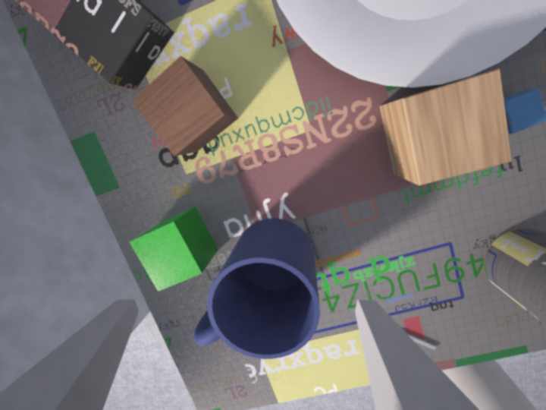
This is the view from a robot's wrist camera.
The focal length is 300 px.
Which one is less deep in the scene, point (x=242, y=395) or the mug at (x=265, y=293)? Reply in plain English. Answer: The mug at (x=265, y=293) is closer to the camera.
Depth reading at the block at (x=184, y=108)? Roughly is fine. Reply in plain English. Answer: Looks like 191 mm.
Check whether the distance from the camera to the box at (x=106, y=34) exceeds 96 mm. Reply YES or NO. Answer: YES
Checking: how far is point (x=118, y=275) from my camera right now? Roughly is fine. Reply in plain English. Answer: It's 588 mm away.
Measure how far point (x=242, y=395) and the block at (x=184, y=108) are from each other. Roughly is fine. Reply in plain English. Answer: 273 mm
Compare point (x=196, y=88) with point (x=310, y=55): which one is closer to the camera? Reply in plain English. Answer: That's point (x=196, y=88).
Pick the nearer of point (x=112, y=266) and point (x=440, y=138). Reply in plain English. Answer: Looks like point (x=440, y=138).
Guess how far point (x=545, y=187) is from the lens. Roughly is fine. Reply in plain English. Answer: Somewhere near 223 mm.
